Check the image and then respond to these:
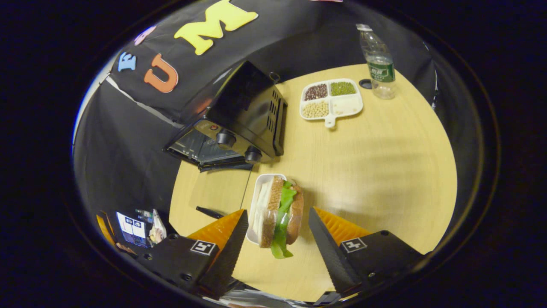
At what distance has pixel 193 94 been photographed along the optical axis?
2.285ft

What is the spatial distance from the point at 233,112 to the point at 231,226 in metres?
0.202

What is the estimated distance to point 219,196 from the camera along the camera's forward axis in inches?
15.86

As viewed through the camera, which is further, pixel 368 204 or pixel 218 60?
pixel 218 60

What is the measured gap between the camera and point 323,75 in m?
0.440

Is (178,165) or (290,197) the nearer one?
(290,197)

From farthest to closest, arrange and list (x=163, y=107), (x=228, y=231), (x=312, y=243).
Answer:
(x=163, y=107) → (x=312, y=243) → (x=228, y=231)

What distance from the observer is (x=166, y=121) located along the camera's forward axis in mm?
959

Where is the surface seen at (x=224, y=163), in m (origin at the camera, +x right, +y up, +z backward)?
(-0.153, -0.022, -0.410)

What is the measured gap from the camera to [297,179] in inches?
11.29

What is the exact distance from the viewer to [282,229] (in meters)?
0.136

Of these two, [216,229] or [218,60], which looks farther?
[218,60]

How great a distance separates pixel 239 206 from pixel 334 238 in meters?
0.302

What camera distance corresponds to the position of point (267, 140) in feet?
0.966

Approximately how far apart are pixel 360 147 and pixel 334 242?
24.0 cm

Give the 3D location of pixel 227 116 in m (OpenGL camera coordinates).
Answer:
(-0.078, 0.076, -0.212)

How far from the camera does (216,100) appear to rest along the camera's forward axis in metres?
0.198

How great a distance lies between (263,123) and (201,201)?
1.359 ft

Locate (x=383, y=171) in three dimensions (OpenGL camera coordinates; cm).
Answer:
(20.2, -3.0, -19.6)

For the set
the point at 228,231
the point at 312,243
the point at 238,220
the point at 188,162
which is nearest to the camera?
the point at 228,231

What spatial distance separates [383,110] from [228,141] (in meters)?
0.360

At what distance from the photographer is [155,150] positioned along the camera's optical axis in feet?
2.677

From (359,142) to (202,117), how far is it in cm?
30.1
